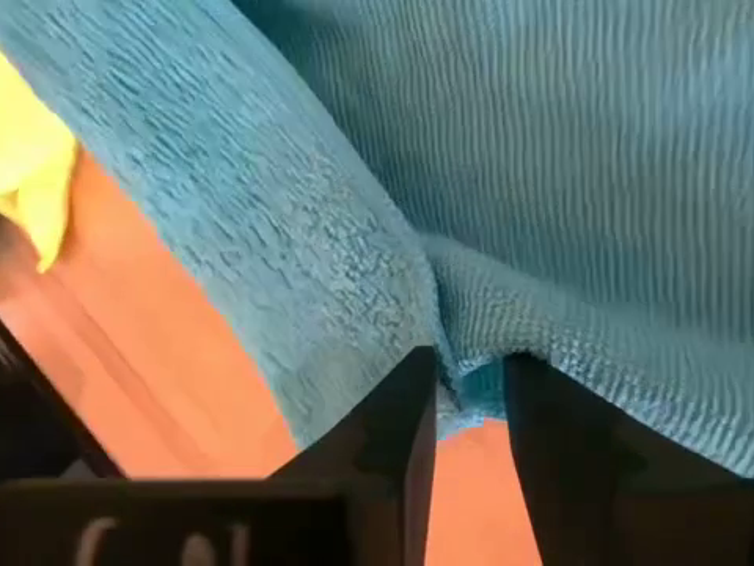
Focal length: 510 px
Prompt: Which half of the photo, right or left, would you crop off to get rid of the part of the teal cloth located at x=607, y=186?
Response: Right.

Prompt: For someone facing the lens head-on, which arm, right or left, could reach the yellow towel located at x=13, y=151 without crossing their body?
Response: Right.

